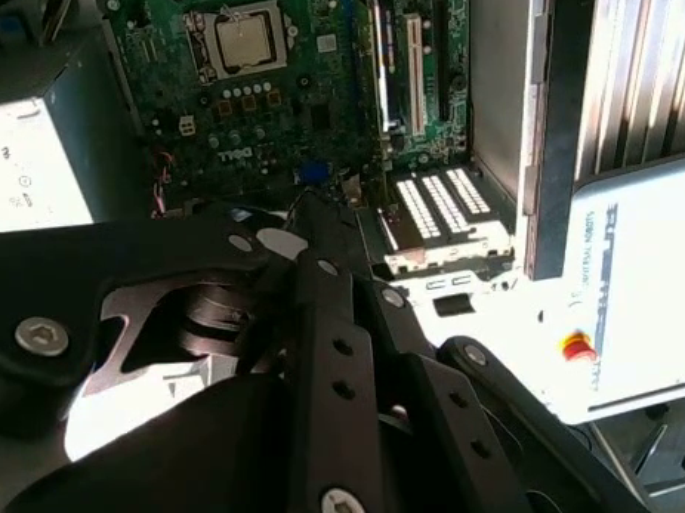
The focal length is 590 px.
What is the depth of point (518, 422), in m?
0.105
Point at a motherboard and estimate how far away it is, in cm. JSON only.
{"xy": [292, 45], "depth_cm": 41.0}
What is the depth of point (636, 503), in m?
0.093
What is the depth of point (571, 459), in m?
0.098
